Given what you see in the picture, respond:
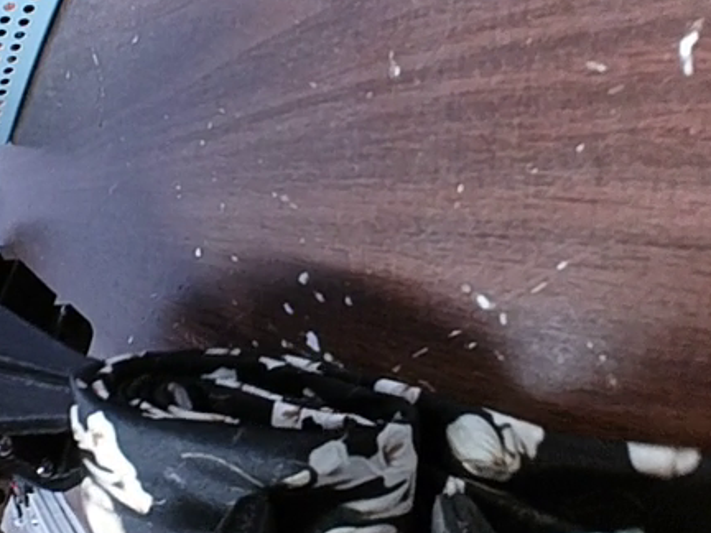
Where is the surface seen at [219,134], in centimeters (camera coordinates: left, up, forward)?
(4.2, 4.0, 16.5)

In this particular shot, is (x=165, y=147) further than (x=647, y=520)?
Yes

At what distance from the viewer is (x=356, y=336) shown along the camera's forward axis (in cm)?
12.4

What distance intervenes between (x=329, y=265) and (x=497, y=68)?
59 mm

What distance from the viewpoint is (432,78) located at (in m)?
0.106

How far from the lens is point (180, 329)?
186 millimetres

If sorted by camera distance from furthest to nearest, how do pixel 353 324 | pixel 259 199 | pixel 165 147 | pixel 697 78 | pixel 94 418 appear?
pixel 165 147
pixel 259 199
pixel 353 324
pixel 94 418
pixel 697 78

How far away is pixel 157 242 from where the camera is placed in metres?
0.200

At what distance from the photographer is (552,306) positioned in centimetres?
9.0

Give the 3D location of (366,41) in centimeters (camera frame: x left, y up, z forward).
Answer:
(-0.3, 5.0, 11.9)

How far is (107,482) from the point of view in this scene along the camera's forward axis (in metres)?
0.099

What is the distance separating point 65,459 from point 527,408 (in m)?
0.149

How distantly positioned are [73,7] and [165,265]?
0.801ft

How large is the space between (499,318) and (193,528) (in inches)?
2.64

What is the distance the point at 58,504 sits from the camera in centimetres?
35.1

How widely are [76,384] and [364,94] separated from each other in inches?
3.47

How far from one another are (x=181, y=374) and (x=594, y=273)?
3.23 inches

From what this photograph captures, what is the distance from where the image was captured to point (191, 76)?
7.08 inches

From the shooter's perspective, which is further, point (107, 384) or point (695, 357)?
point (107, 384)

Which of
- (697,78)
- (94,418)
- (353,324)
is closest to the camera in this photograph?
(697,78)

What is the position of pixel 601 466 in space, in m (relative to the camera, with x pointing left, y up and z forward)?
(-0.040, -0.033, 0.083)

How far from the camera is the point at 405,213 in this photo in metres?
0.112

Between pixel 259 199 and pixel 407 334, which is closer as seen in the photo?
pixel 407 334
